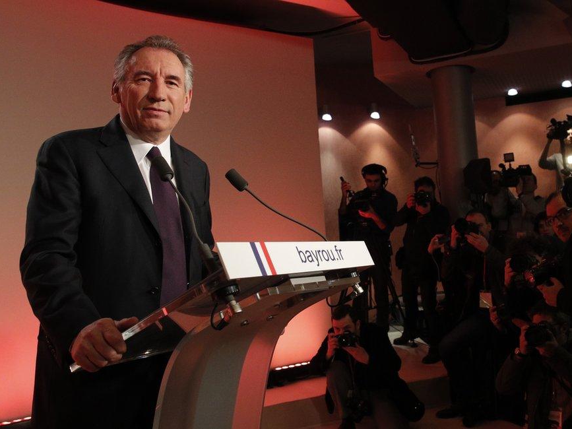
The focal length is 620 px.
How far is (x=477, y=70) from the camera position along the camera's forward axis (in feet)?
19.1

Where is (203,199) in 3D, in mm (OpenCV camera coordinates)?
(-212, -38, 1588)

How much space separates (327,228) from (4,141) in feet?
13.6

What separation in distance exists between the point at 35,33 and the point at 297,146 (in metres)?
1.88

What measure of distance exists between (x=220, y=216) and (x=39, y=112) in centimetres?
128

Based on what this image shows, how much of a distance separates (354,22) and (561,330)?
11.3ft

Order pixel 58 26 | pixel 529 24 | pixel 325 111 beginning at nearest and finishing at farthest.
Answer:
pixel 58 26 < pixel 529 24 < pixel 325 111

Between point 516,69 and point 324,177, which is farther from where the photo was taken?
point 324,177

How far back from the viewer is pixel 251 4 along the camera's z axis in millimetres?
4608

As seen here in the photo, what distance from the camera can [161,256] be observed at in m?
1.35

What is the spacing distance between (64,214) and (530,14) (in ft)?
16.6

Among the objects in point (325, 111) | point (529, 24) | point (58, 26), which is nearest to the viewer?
point (58, 26)

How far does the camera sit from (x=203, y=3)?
4533mm

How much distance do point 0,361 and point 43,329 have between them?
2.40m

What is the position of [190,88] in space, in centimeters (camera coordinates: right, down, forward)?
(-25, -34, 164)

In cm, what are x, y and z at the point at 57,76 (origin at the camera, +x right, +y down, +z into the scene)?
(-136, -82, 369)

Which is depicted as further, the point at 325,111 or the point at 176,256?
the point at 325,111

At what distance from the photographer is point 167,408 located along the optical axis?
105 centimetres

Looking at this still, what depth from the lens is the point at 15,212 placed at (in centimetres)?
347

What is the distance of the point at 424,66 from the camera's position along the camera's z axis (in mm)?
5549

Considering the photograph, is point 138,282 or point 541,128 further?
point 541,128

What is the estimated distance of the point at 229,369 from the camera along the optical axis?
117 centimetres

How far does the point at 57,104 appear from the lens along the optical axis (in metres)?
3.66
